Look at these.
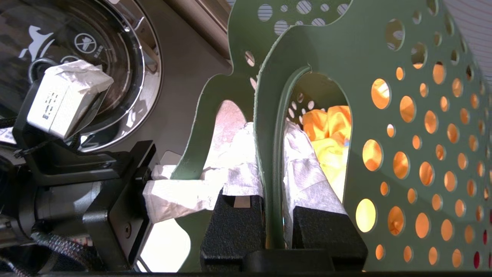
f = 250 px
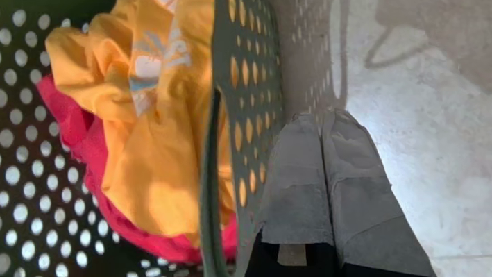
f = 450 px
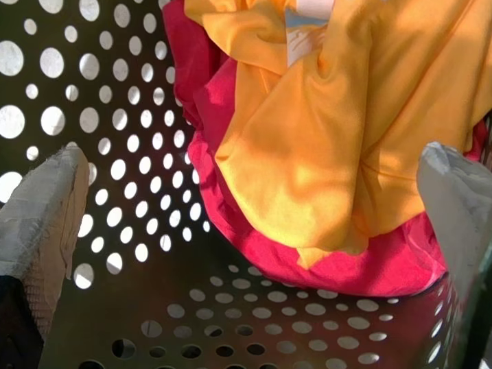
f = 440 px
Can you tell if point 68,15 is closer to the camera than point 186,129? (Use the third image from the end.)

Yes

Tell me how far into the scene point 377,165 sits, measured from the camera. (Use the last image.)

That's 0.299 m.

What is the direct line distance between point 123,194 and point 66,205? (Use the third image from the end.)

Around 0.045 m, point to point.

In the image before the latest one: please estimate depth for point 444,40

Maybe 0.487 m.

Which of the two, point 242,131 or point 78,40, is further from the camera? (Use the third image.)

Point 242,131.

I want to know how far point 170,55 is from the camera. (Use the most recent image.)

That's 0.337 m.

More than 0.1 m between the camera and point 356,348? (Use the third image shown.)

Yes

